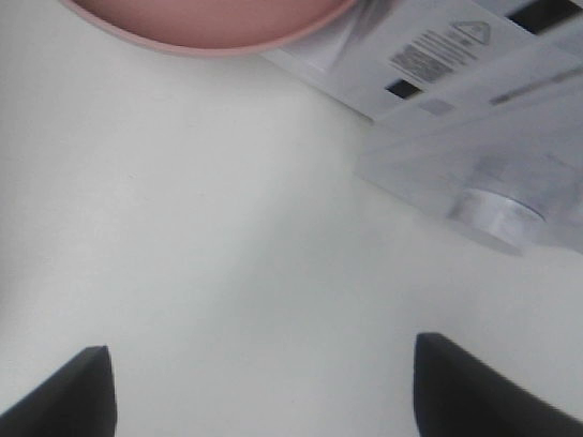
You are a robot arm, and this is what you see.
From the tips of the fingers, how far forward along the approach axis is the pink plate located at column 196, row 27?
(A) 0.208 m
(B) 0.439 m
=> A
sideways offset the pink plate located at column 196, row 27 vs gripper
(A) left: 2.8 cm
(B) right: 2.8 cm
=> A
